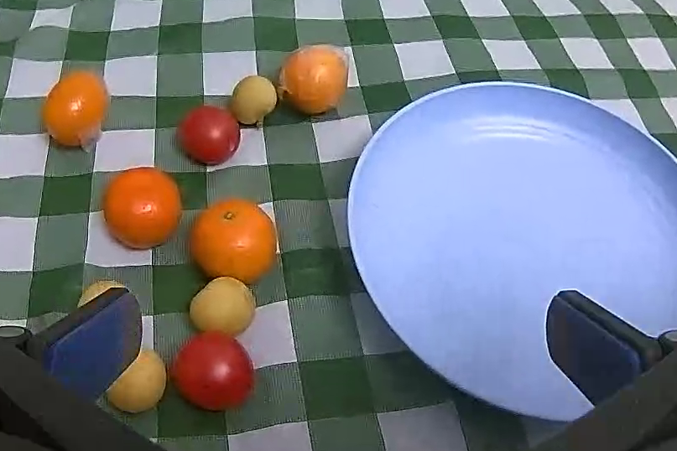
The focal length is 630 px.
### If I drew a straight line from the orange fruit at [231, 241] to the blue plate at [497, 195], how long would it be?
~6in

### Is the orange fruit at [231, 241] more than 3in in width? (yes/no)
No

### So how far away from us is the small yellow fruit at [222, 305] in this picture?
~10in

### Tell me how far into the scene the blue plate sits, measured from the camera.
~13in

